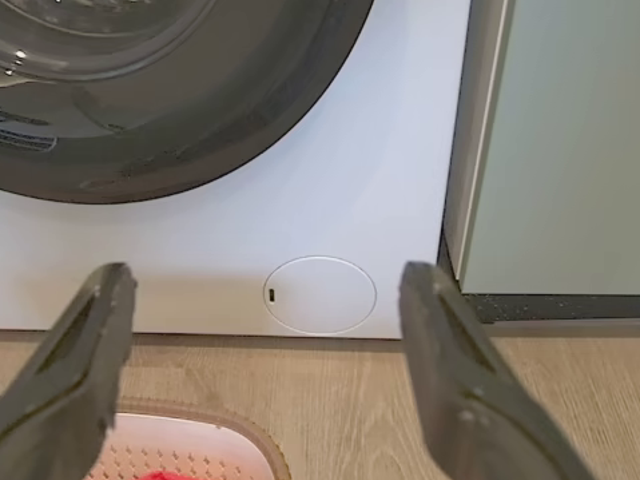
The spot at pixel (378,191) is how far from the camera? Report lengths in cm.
~59.2 centimetres
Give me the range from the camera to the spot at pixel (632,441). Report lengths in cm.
~66.8 centimetres
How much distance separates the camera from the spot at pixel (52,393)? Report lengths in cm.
~8.4 centimetres
